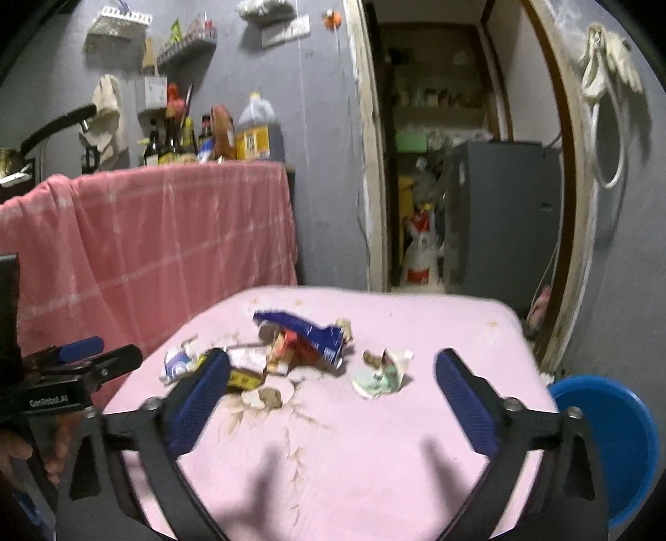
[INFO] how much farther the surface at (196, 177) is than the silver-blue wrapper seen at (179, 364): 6.0 inches.
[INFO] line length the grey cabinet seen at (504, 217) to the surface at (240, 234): 39.4 inches.
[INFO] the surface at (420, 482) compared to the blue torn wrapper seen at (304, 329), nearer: The surface at (420, 482).
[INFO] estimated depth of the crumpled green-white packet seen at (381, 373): 8.9 inches.
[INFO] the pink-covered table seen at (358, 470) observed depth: 5.1 inches.
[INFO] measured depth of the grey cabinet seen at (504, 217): 34.3 inches.
